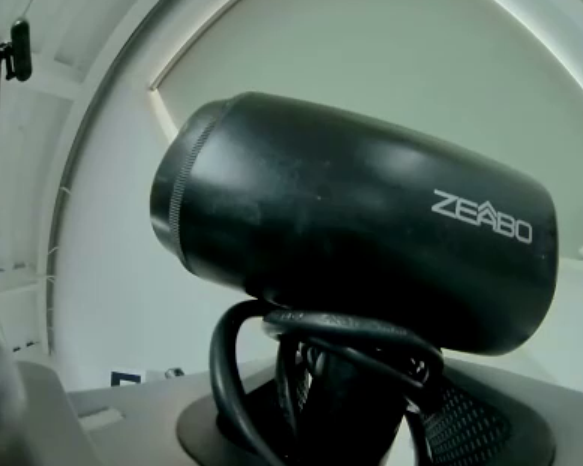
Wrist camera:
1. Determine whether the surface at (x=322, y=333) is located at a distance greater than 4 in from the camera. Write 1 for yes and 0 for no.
0
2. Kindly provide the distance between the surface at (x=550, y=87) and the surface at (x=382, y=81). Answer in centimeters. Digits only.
69.5
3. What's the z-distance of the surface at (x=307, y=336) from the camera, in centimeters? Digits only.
7.6
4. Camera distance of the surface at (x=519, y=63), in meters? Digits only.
0.475
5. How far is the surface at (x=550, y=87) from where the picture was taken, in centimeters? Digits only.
42.0
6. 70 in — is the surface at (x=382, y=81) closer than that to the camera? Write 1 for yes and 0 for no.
1
